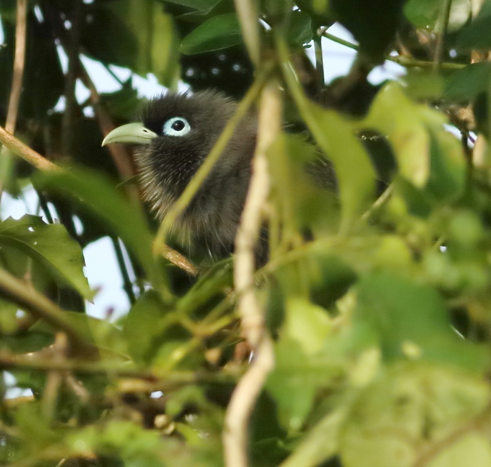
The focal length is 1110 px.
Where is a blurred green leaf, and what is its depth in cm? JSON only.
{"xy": [339, 154], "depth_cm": 49.4}
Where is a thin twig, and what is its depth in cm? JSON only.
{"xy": [255, 215], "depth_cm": 53.4}
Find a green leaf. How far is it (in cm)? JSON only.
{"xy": [412, 322], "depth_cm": 46.2}
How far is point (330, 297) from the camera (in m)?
0.565
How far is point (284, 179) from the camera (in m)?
0.505
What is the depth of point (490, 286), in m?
0.474
